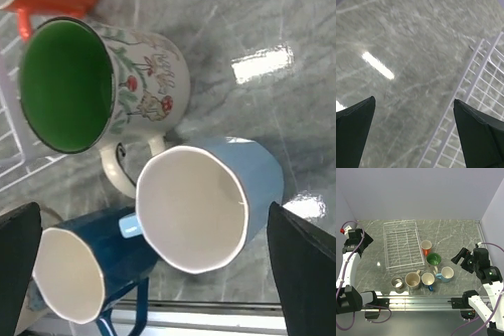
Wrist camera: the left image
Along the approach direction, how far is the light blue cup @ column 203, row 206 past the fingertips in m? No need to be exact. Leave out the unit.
0.09
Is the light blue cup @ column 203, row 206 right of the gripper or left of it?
right
